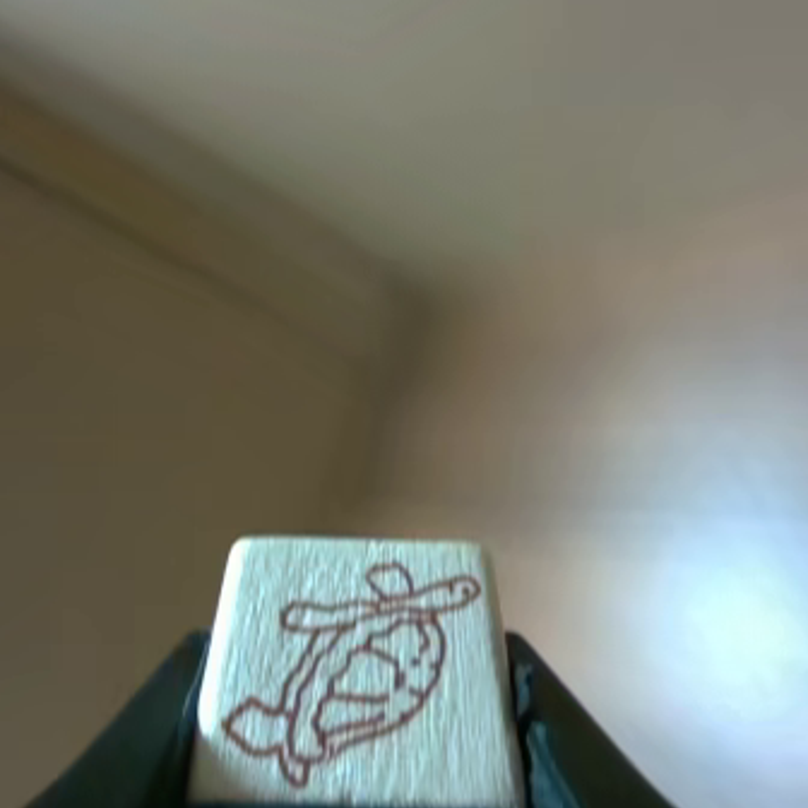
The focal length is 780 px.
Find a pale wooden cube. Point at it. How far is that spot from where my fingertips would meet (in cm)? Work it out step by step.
Where the fingertips would meet: pixel (356, 669), depth: about 9.5 cm
Pale wooden cube: pixel (357, 720), depth: about 7.2 cm
Forward = object depth - fingertip depth = 7.2 - 9.5 = -2.3 cm
Right of the fingertips: about 0.0 cm
Down from the fingertips: about -0.4 cm
Straight-line distance = sqrt(forward^2 + right^2 + down^2) = sqrt((-2.3)^2 + 0.0^2 + (-0.4)^2) = 2.3 cm
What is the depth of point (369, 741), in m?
0.070
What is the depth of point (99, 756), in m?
0.063
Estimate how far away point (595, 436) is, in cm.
61.3
